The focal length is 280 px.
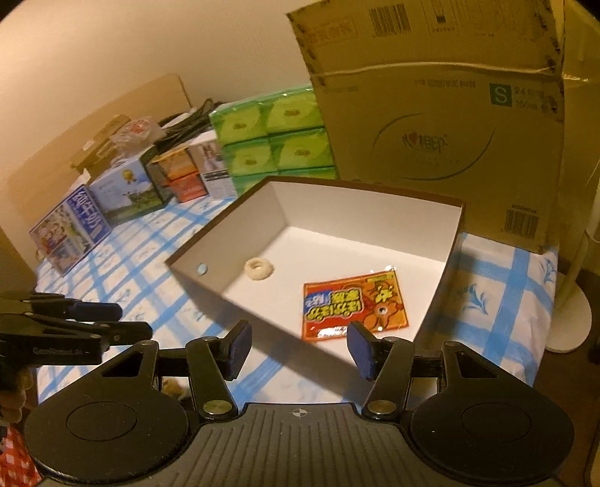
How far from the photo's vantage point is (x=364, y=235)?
0.453 metres

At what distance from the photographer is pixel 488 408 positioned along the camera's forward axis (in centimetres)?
4.9

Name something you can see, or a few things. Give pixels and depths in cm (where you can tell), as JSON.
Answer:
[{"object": "cream fuzzy hair ring", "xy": [259, 269]}, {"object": "orange packet", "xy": [354, 305], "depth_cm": 37.6}, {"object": "large cardboard carton", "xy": [439, 124], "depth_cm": 32.1}]

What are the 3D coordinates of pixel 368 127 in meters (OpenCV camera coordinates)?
(0.112, -0.214, 0.413)

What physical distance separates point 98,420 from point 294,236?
19.66 inches

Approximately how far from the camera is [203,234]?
421 millimetres

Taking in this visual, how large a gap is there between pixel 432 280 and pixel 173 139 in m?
1.349

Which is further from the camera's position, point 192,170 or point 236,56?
point 236,56

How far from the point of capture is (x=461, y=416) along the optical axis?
0.049 m

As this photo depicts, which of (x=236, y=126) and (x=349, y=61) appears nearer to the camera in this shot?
(x=349, y=61)

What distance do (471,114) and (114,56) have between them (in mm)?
2003

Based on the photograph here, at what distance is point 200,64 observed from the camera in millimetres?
1283

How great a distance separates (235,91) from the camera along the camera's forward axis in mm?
1305

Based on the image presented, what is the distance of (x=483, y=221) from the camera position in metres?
0.372

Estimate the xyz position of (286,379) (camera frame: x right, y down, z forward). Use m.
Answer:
(-0.016, 0.148, 0.324)

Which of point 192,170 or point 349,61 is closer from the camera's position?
point 349,61

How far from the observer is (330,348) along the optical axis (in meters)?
0.338

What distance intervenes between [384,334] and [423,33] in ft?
1.275
